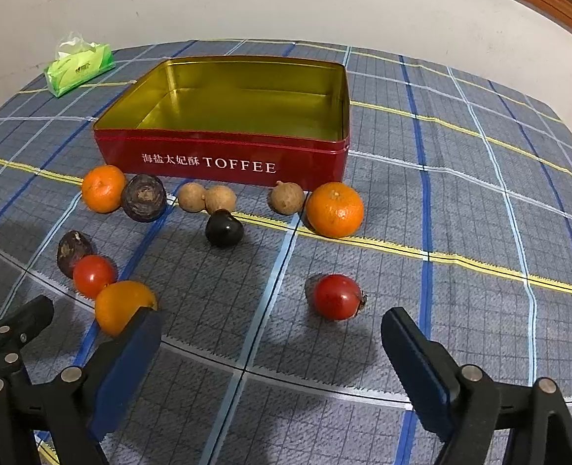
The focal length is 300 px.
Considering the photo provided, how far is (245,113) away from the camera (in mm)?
322

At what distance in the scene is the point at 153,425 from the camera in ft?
0.45

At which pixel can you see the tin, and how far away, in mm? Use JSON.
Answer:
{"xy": [224, 149], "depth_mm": 226}

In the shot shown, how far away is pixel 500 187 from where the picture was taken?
0.880 feet

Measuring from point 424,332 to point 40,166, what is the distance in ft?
1.40

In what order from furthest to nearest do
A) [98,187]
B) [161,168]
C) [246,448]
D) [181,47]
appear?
[181,47], [161,168], [98,187], [246,448]

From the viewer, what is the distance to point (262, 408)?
148 millimetres

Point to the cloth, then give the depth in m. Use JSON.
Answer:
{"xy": [495, 213], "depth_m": 0.244}

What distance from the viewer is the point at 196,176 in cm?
25.3

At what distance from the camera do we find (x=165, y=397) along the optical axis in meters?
0.15

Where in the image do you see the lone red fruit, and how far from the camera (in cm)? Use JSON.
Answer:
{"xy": [337, 297], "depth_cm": 17.0}

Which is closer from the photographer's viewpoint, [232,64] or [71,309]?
[71,309]

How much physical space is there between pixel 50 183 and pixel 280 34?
60.3cm

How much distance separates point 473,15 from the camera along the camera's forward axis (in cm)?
46.3

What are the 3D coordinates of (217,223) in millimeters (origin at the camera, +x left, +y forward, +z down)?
(46, 203, -6)

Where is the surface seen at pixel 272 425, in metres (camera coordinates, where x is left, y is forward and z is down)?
(0.006, 0.143, 0.106)

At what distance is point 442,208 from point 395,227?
0.06m

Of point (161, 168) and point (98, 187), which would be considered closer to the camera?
point (98, 187)

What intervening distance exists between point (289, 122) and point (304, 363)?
24.3 centimetres

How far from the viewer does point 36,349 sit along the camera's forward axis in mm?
151
